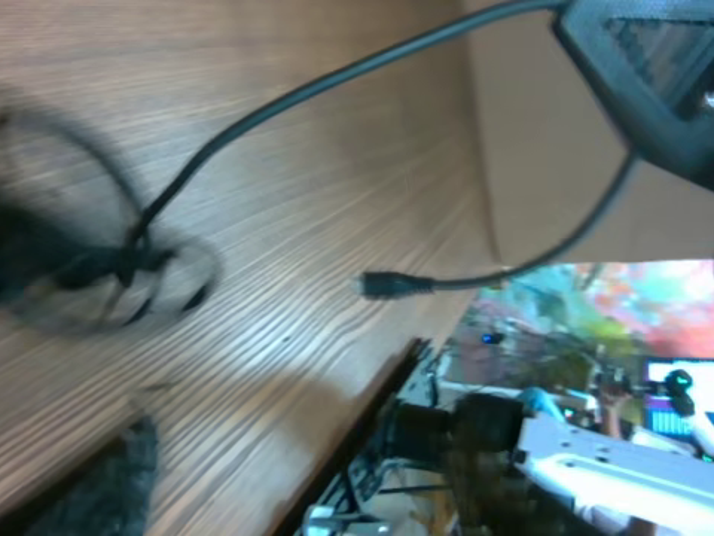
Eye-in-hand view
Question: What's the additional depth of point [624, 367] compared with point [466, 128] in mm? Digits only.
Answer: 1437

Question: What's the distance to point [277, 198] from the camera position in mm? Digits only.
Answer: 424

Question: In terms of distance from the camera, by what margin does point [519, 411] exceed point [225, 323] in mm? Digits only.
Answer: 124

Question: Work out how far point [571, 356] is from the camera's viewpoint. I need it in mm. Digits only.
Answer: 2458

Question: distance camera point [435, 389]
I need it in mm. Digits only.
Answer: 658

